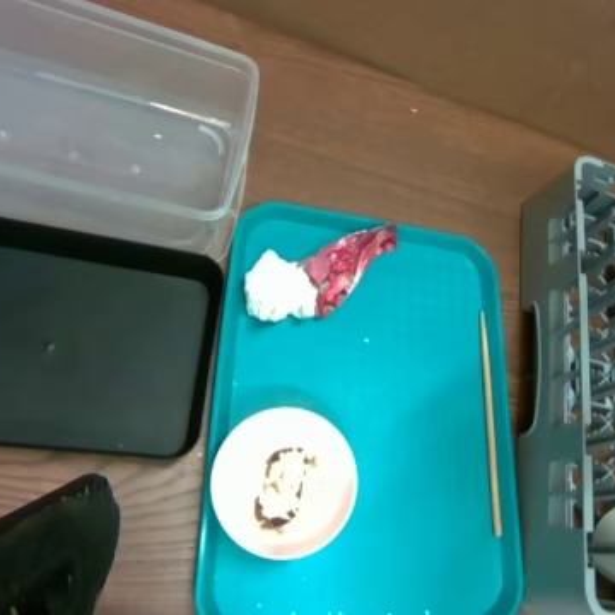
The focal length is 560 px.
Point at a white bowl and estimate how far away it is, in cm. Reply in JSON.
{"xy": [282, 427], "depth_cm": 49.0}
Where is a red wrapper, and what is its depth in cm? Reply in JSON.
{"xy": [335, 267], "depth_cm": 55.5}
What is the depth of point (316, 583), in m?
0.479
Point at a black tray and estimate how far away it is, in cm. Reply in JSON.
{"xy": [28, 330], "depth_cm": 46.8}
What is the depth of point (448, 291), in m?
0.638
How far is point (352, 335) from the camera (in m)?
0.575
